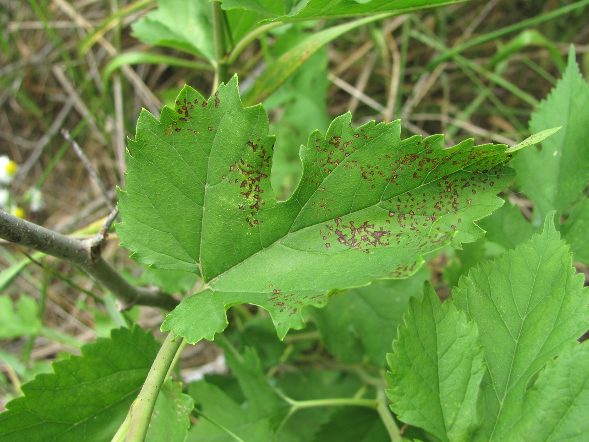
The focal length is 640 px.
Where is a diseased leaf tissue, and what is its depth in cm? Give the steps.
Position in the image: (306, 230)
Endpoints: (123, 213), (500, 201)
Span in pixels = sqrt((500 - 123)^2 + (213 - 201)^2) = 377 px
Real span ≈ 9.5 cm
Depth = focal length * real span / span in pixels = 640 * 9.5 / 377 = 16.1 cm
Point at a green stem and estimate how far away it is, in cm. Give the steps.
Position in the image: (333, 403)
Endpoints: (286, 401), (377, 403)
Span in pixels = sqrt((377 - 286)^2 + (403 - 401)^2) = 91 px
Real span ≈ 2.8 cm
Depth = focal length * real span / span in pixels = 640 * 2.8 / 91 = 19.7 cm
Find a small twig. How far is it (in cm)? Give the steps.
Position in the image: (88, 166)
Endpoints: (64, 129), (113, 208)
Span in pixels = sqrt((113 - 64)^2 + (208 - 129)^2) = 93 px
Real span ≈ 2.9 cm
Depth = focal length * real span / span in pixels = 640 * 2.9 / 93 = 20.0 cm
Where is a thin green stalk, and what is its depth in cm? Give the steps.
Position in the image: (249, 40)
Endpoints: (226, 58), (280, 22)
Span in pixels = sqrt((280 - 226)^2 + (58 - 22)^2) = 65 px
Real span ≈ 2.0 cm
Depth = focal length * real span / span in pixels = 640 * 2.0 / 65 = 19.7 cm
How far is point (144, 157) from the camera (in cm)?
16.5
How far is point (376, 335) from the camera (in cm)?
21.8
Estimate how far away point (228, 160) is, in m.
0.165
